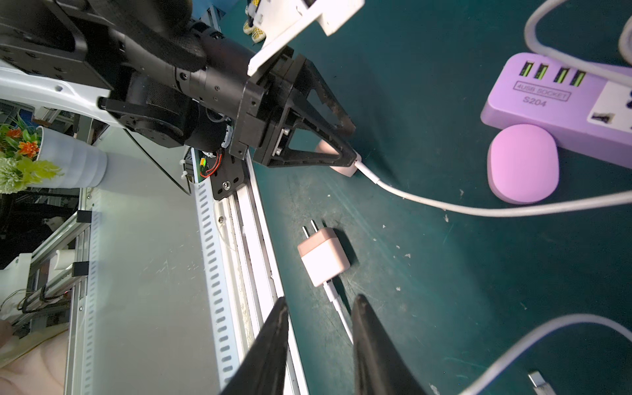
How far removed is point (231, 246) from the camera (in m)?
0.33

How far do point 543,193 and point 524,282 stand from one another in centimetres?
6.9

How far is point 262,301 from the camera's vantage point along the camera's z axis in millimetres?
289

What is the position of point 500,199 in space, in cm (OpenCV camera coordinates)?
(16.4, 1.3, 19.7)

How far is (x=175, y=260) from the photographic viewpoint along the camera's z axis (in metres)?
0.38

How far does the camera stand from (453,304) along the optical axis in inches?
7.75

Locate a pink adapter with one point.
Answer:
[341, 169]

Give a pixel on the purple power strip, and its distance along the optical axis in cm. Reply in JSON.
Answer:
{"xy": [547, 102], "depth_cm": 17.2}

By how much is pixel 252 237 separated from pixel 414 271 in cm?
21.2

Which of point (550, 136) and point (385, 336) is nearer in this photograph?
point (385, 336)

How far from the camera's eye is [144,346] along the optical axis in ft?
1.23

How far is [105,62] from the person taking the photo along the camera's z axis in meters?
0.19

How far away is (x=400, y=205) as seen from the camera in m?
0.23

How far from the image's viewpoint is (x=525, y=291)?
17.7 cm

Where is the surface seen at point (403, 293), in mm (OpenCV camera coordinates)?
(85, 99, 216)

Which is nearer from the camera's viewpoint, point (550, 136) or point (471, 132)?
point (550, 136)

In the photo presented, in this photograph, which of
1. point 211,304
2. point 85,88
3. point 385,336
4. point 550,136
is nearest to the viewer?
point 385,336

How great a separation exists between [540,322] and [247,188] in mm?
340

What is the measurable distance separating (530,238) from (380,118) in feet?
0.57
